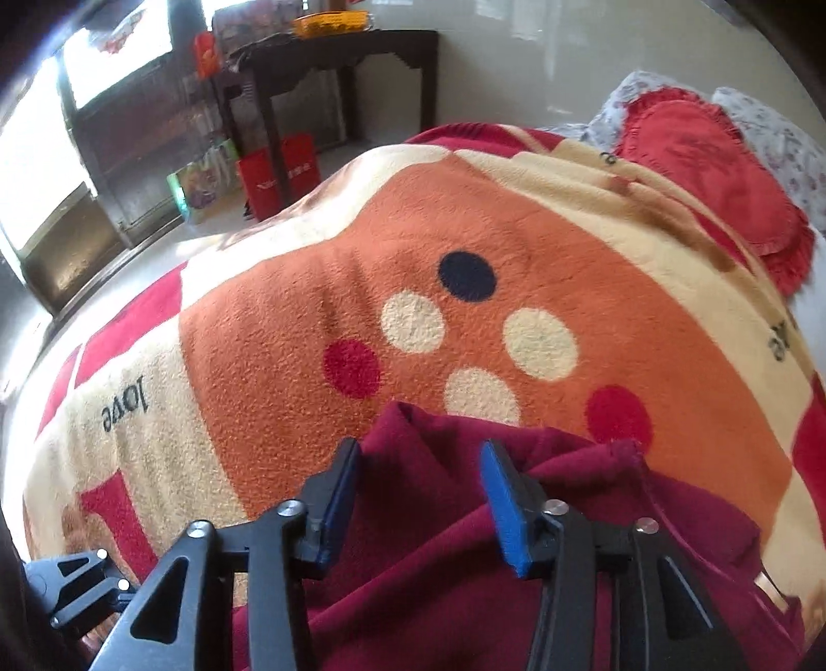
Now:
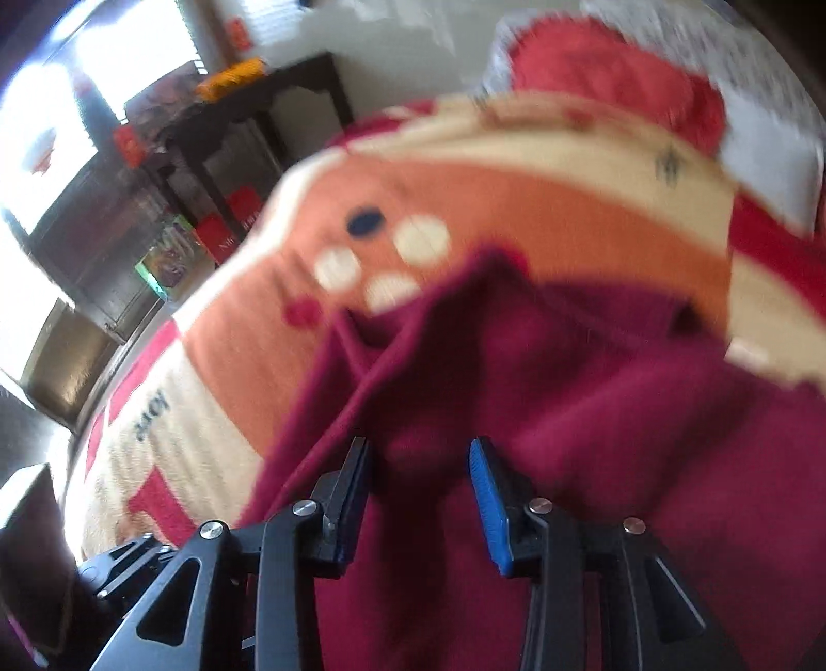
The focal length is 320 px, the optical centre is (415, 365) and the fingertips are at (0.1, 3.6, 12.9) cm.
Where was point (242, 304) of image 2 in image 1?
[270, 312]
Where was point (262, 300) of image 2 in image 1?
[299, 320]
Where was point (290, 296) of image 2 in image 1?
[339, 335]
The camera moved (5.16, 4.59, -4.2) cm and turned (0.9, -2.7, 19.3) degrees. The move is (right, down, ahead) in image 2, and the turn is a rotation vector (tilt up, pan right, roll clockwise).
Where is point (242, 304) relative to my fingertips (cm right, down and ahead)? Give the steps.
Same point in image 1: (270, 312)
Lens distortion: too large to triangulate
Depth by eye ≈ 21.0 cm
Right of the camera ≈ -12.9 cm
Down from the camera ≈ -4.5 cm
From the fingertips = (right, down, depth) - fingertips = (-12.9, -4.5, 21.0) - (0.1, 3.6, 12.9) = (-13.0, -8.1, 8.1) cm
Between the fingers? no
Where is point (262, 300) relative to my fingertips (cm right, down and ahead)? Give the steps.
Same point in image 1: (299, 320)
Lens distortion: too large to triangulate
Depth by eye ≈ 20.6 cm
Right of the camera ≈ -10.9 cm
Down from the camera ≈ -4.6 cm
From the fingertips = (right, down, depth) - fingertips = (-10.9, -4.6, 20.6) - (0.1, 3.6, 12.9) = (-11.0, -8.2, 7.7) cm
Between the fingers? no
